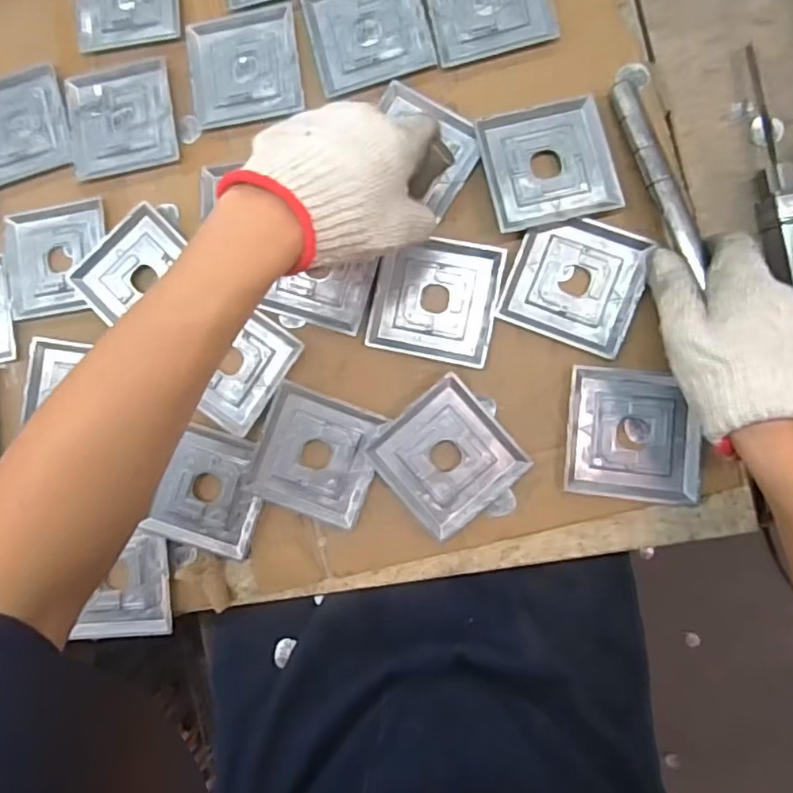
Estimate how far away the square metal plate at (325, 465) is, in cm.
44.7
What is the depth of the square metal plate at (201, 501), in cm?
45.8
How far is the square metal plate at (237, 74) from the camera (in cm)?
48.2
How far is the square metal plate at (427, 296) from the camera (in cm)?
44.6
